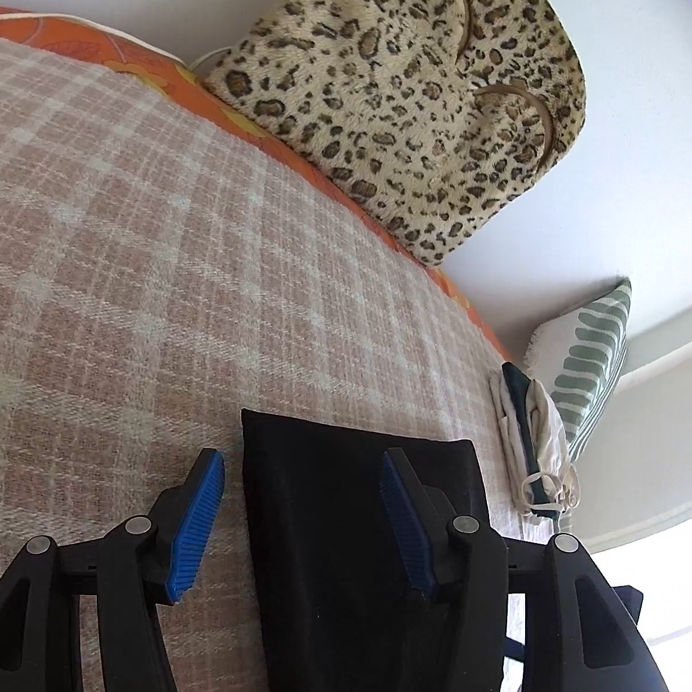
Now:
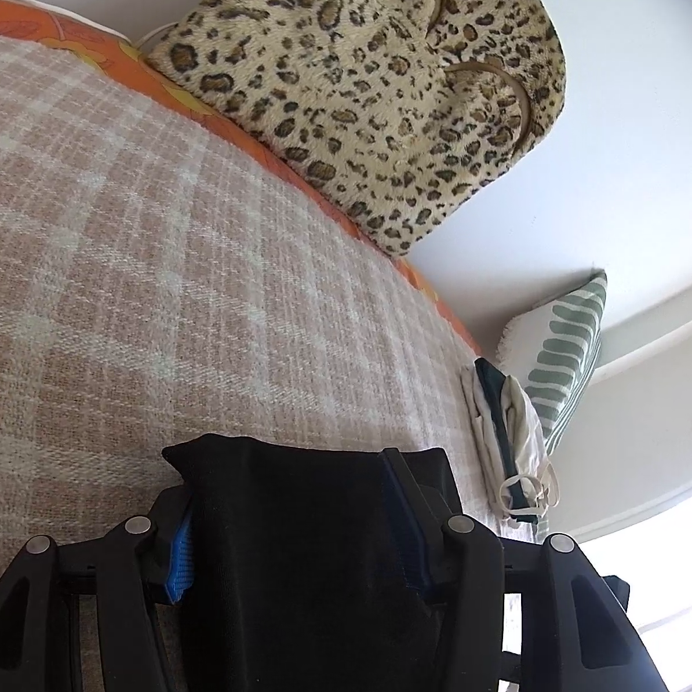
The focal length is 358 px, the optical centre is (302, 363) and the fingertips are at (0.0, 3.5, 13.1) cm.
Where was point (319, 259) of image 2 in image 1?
[365, 271]
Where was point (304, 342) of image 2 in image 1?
[355, 343]
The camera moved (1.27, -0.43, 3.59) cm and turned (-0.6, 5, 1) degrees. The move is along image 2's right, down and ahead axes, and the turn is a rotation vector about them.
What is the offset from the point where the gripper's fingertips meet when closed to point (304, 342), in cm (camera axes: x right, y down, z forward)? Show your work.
Match in image 1: (355, 343)
Lens distortion: small
Without the rotation = (355, 343) rotated by (0.6, -5, -1) degrees = (323, 339)
Disparity in x = 323 − 304 = 19 px
Pixels from centre = 323 − 302 = 21 px
Depth = (focal length × move right − pixels from centre × move ahead) ÷ disparity = (358 × 1.27 − 21 × 3.59) ÷ 19 = (454.66 − 75.39) ÷ 19 = 379.27 ÷ 19 = 20.0 cm
Right of the camera = (x − centre x) × depth ÷ focal length = (304 − 302) × 20.0 ÷ 358 = 0.1 cm
Down from the camera = (y − centre y) × depth ÷ focal length = (342 − 363) × 20.0 ÷ 358 = -1.2 cm
From the fingertips = (right, down, depth) − fingertips = (0.1, -1.2, 20.0) − (0.0, 3.5, 13.1) = (0.1, -4.7, 6.9) cm
If I closed now, would that point be between the fingertips? no
